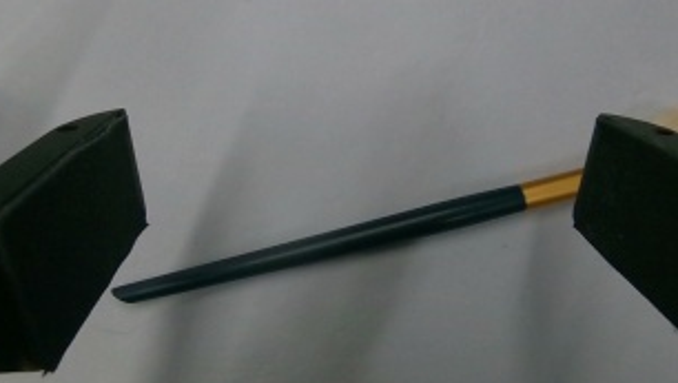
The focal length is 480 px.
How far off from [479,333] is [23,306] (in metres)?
0.107

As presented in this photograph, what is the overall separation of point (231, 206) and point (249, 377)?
0.149 feet

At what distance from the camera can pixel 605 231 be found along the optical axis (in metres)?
0.088

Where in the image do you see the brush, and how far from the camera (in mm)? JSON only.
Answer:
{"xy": [329, 242], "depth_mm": 129}

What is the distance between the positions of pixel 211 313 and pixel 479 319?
2.83 inches

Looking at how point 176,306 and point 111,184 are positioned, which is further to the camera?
point 176,306

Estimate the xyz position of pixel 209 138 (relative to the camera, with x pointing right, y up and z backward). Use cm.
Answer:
(-3.6, 1.5, -13.5)

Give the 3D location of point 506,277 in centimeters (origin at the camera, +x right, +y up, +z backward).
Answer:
(4.5, -2.3, -13.1)

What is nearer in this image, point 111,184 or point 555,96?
point 111,184

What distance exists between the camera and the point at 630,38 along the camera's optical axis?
0.460ft

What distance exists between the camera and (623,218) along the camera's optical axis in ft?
0.276

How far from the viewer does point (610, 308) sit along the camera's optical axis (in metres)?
0.131

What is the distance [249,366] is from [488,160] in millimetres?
86

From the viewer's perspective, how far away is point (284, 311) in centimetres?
13.0

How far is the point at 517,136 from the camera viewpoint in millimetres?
136

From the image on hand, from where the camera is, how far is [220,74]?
0.137 meters

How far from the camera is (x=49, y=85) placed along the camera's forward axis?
0.444ft

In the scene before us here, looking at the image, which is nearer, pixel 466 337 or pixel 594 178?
pixel 594 178
